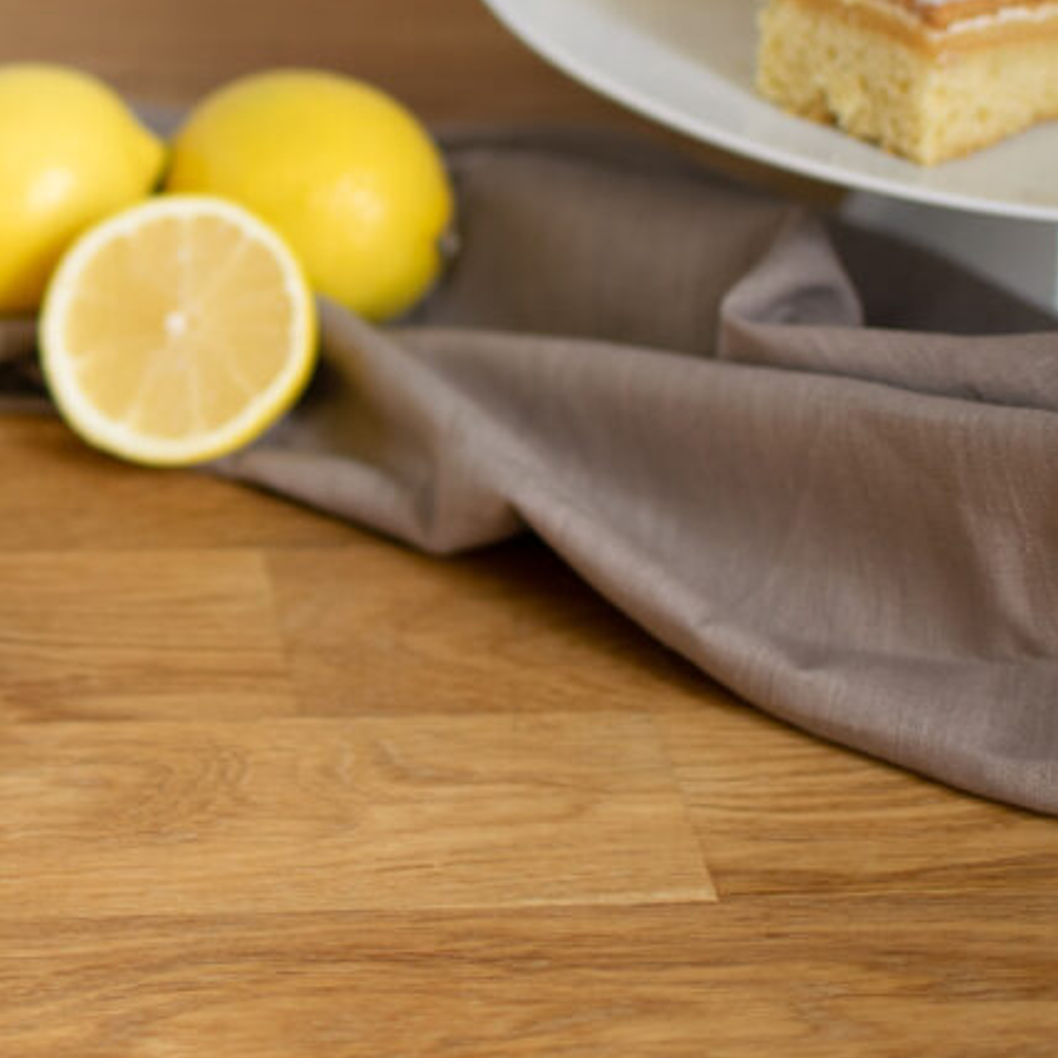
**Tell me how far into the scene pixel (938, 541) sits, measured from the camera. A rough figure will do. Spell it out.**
eighty-three centimetres

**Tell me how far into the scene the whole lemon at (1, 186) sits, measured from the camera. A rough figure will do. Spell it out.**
ninety-two centimetres

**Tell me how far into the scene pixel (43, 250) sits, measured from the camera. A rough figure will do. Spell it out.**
ninety-two centimetres

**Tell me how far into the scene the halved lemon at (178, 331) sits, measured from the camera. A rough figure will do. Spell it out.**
eighty-nine centimetres

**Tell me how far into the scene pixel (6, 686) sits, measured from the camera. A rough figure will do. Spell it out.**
eighty-two centimetres

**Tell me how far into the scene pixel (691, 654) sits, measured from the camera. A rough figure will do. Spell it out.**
eighty-three centimetres

